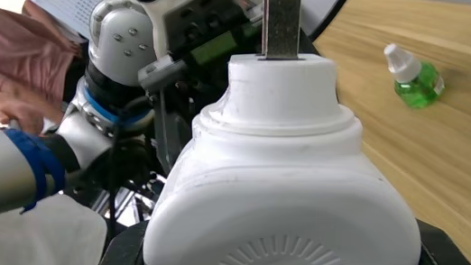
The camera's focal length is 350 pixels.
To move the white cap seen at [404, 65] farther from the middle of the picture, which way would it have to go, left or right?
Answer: right
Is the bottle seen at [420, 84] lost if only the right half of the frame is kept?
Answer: no
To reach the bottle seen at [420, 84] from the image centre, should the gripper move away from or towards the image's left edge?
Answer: away from
